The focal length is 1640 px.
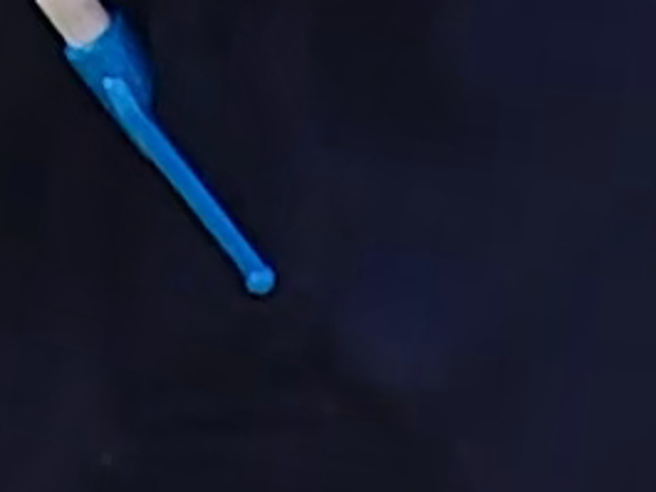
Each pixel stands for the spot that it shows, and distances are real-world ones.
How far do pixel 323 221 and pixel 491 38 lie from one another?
3.5cm

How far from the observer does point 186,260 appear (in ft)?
0.766

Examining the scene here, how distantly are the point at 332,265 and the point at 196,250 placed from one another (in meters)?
0.020

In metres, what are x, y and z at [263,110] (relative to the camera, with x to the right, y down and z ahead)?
(-0.009, -0.019, 0.227)

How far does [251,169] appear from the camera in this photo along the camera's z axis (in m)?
0.229

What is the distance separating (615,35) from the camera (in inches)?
9.37

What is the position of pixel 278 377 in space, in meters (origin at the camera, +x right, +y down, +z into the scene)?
(-0.007, 0.020, 0.245)

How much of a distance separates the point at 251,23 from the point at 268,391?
57mm

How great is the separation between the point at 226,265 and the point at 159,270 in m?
0.010

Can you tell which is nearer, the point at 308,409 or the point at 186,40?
the point at 186,40

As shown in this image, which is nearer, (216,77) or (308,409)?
(216,77)

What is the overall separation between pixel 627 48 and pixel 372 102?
3.8cm

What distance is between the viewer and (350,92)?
0.757 ft

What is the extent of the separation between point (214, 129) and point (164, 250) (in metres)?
0.020

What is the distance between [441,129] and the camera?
235 mm

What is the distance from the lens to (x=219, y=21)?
223mm

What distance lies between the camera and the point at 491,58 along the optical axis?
0.235 meters

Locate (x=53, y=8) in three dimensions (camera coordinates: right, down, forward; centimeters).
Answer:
(-3.6, -3.1, 21.7)

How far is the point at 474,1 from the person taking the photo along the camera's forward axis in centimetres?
23.3

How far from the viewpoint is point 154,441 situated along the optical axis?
0.843ft

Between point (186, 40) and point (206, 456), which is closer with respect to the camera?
point (186, 40)
